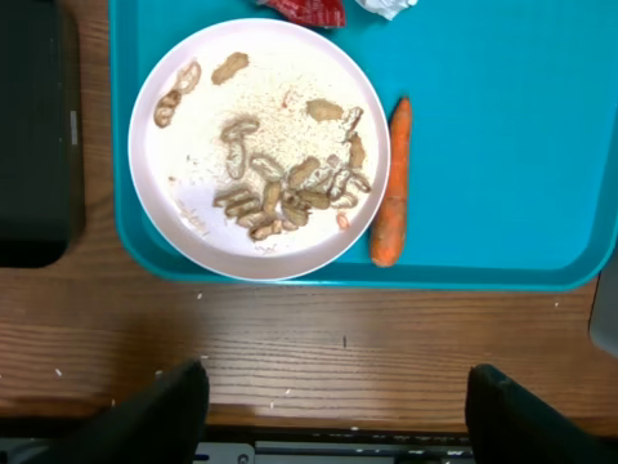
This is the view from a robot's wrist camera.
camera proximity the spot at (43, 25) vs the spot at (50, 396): The spot at (43, 25).
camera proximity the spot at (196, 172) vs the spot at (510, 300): The spot at (196, 172).
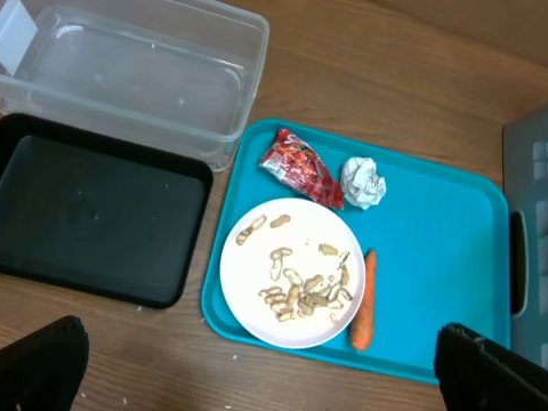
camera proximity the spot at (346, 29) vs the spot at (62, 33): The spot at (62, 33).
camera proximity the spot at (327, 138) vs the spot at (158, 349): The spot at (158, 349).
